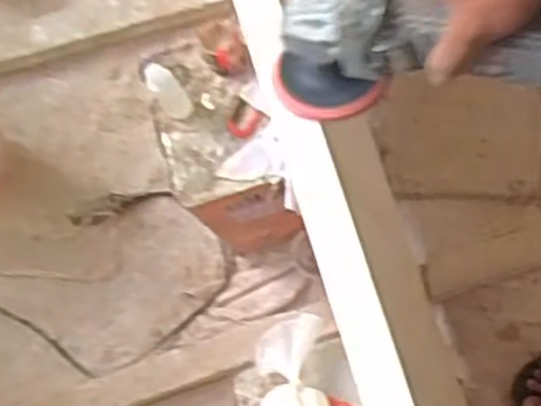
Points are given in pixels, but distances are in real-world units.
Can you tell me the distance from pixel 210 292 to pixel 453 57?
0.927 m

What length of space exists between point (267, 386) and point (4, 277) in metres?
0.610

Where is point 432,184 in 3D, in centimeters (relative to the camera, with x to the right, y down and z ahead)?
(27.2, -3.2, 140.1)

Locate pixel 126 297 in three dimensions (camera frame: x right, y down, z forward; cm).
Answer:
(-22.9, 15.7, 143.9)

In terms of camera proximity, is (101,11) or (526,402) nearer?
(526,402)

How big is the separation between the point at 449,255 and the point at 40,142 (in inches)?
29.24

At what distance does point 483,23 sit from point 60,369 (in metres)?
1.067

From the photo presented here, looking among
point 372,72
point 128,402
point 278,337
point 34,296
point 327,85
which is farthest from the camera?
point 34,296

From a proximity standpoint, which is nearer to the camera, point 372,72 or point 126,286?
point 372,72

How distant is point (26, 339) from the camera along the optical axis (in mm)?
1439

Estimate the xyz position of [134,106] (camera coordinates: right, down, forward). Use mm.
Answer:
(-223, -161, 1530)

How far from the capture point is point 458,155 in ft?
4.583

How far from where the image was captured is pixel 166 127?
4.025ft

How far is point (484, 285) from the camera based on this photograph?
1.319 meters

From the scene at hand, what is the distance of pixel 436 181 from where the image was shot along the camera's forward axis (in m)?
1.401

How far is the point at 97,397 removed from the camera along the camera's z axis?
1.354 m

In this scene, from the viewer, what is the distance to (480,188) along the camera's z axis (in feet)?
4.595

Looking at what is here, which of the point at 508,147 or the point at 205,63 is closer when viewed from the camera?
the point at 205,63

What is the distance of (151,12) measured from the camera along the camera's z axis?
1546 millimetres

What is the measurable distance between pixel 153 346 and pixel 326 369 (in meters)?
0.400

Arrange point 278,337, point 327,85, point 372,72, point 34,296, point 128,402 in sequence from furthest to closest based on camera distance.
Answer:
point 34,296 → point 128,402 → point 278,337 → point 327,85 → point 372,72

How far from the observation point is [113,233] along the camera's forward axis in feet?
4.864

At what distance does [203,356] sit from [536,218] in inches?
22.96
